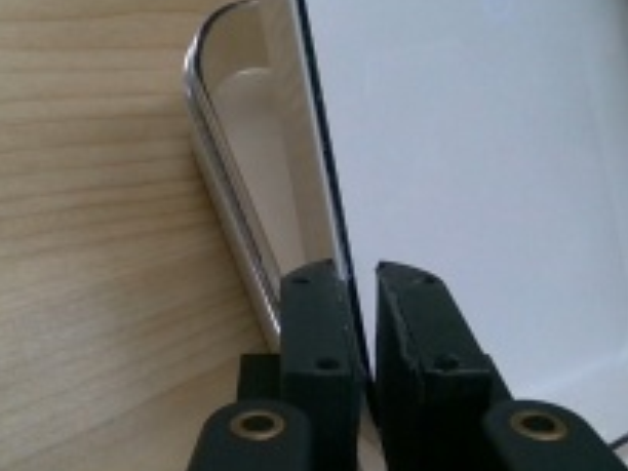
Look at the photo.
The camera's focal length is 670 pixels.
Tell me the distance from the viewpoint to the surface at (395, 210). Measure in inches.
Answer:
6.0 in
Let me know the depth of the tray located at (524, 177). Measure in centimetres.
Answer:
18.3 cm
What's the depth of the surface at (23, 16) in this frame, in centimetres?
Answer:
16.8 cm
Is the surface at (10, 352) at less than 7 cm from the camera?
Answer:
no
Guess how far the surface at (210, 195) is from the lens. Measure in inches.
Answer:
6.4 in
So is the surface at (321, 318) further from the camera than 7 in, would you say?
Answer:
no
